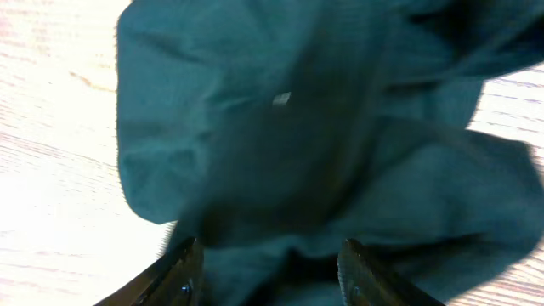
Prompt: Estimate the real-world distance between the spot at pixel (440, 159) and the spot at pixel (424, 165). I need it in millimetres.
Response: 10 millimetres

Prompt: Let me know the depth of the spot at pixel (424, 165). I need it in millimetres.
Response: 176 millimetres

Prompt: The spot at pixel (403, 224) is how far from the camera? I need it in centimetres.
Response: 18.6 centimetres

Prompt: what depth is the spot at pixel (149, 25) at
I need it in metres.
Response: 0.152 metres

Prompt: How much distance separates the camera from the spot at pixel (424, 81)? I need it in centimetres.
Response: 17.4 centimetres

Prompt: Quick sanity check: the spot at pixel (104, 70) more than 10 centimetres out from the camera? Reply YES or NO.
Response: YES

